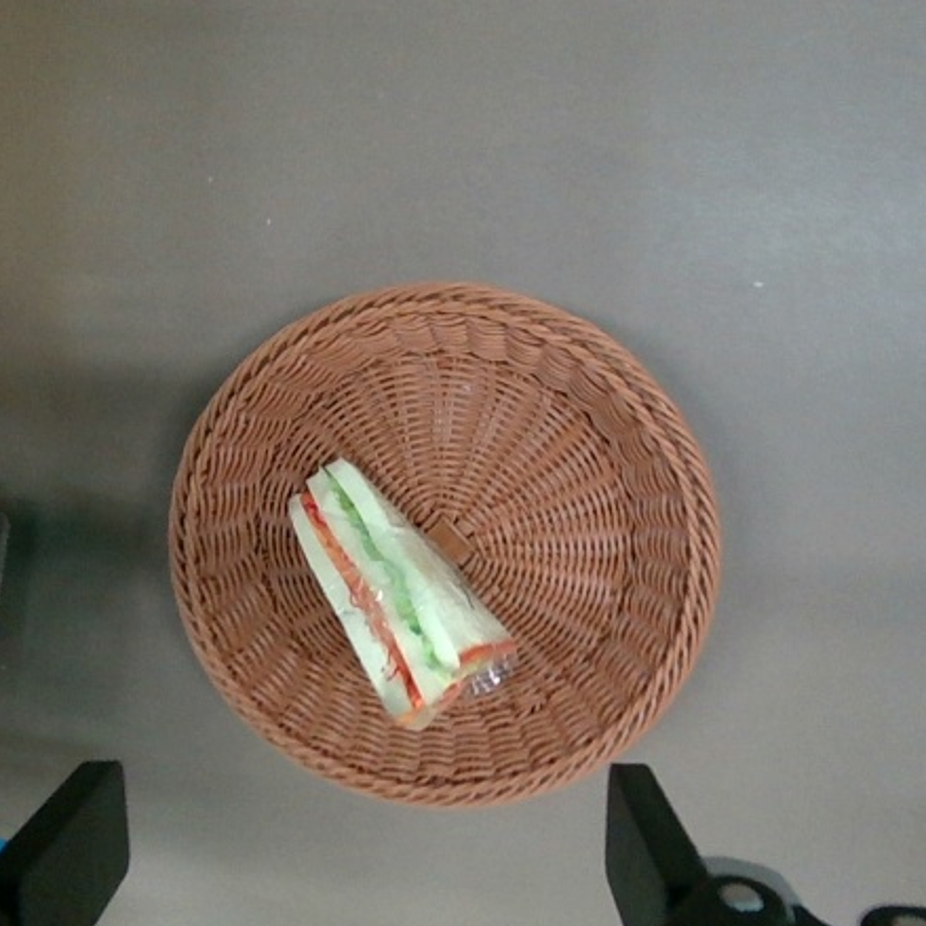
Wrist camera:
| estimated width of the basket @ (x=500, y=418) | 29 centimeters |
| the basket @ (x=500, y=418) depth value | 45 centimeters |
